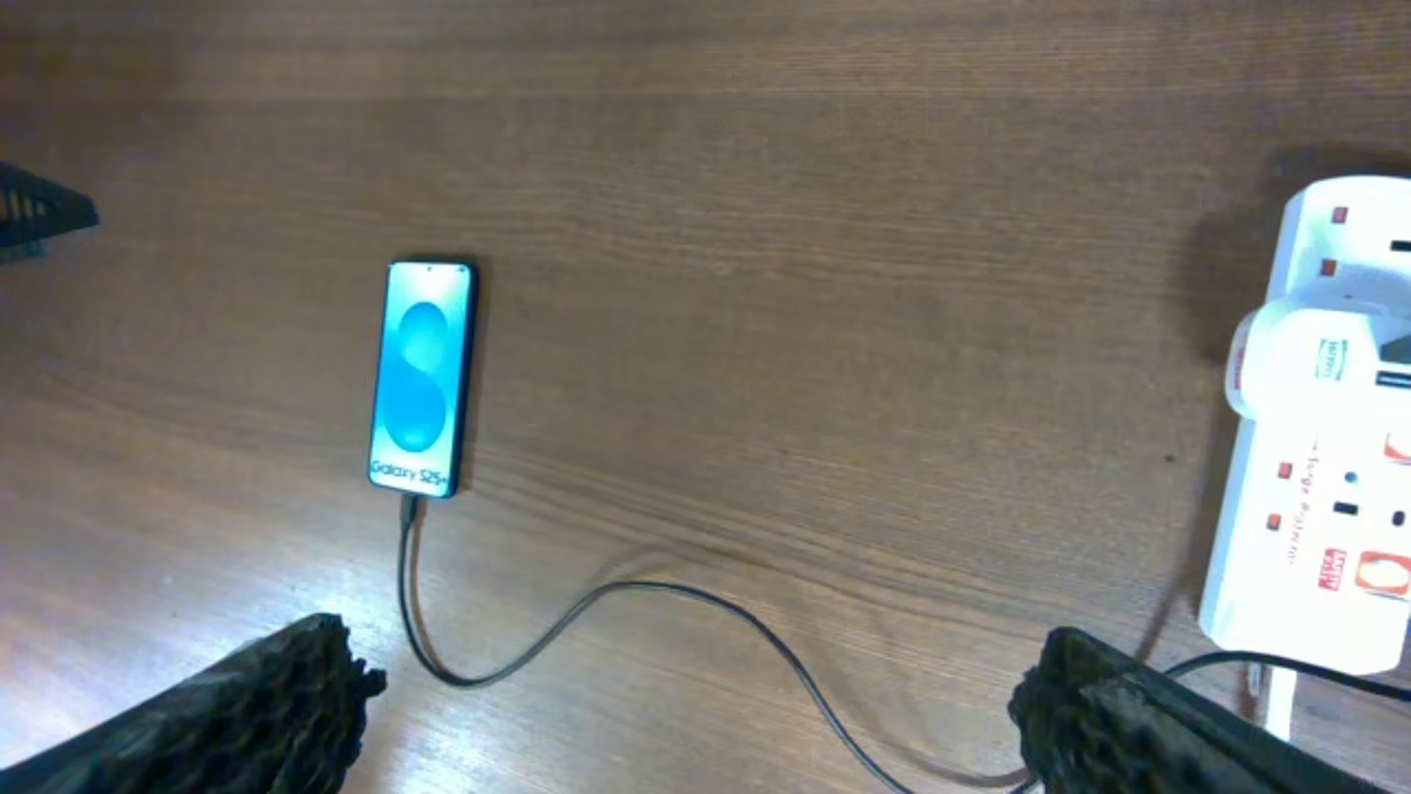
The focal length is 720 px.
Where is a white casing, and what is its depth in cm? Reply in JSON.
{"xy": [1290, 605], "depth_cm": 30.0}
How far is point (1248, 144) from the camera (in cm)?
33.1
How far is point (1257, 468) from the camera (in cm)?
30.4
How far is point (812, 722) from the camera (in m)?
0.393
